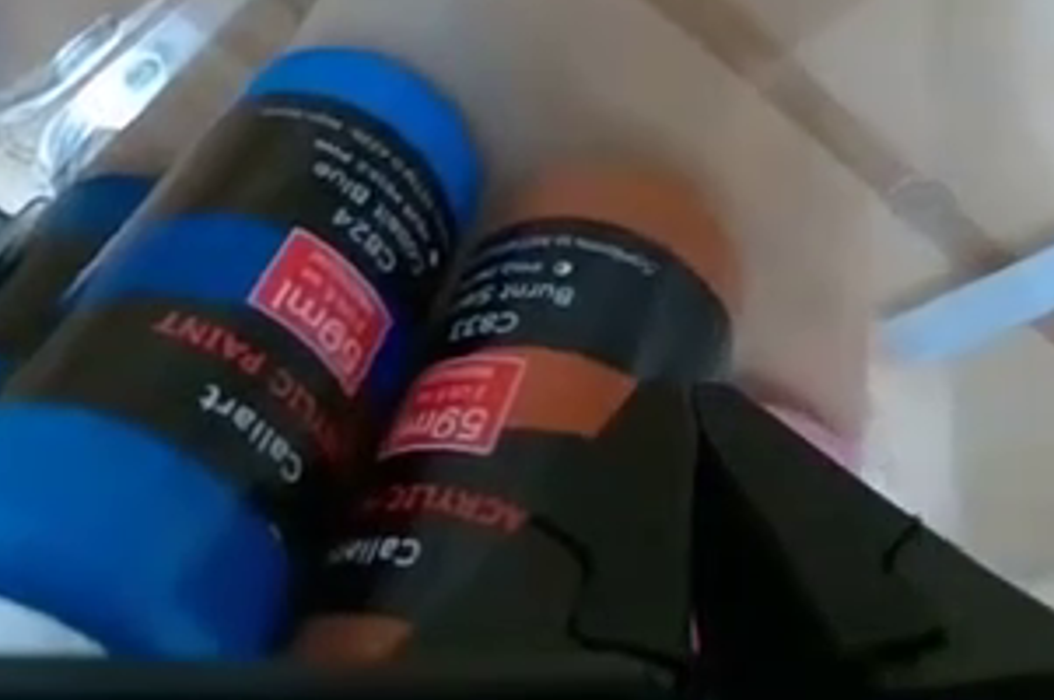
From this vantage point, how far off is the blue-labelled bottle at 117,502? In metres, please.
0.087 metres
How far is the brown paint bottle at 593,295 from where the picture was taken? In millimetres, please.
121 millimetres
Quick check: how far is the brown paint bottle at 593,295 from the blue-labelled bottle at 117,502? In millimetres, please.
52 millimetres
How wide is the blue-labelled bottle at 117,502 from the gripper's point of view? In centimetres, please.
3.2 centimetres
